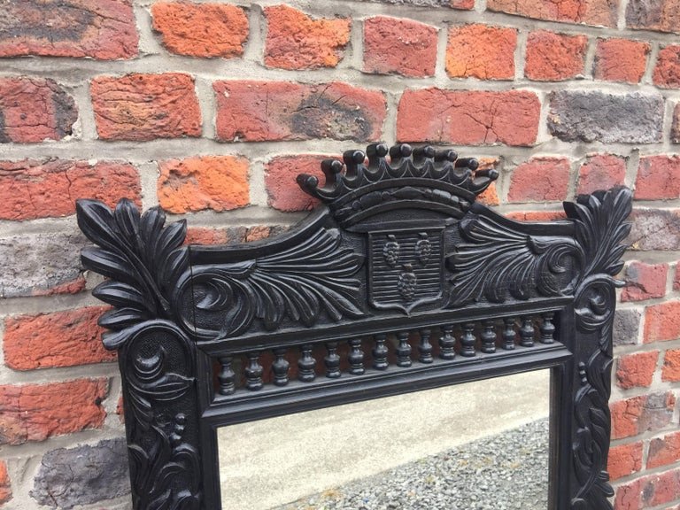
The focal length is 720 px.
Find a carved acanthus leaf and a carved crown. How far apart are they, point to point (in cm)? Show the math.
Carved acanthus leaf: at (284, 286), depth ≈ 85.7 cm
Carved crown: at (398, 181), depth ≈ 88.4 cm
Offset across the image ≈ 18.9 cm
Depth offset = 88.4 - 85.7 = 2.7 cm
Total distance = sqrt(offset across the image^2 + depth offset^2) = sqrt(18.9^2 + 2.7^2) = 19.1 cm
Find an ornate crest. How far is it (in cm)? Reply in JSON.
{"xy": [405, 267], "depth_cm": 90.8}
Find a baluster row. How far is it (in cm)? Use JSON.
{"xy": [382, 352], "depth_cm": 91.7}
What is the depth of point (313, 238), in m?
0.862
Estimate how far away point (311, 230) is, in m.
0.860
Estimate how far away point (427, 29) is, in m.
0.929
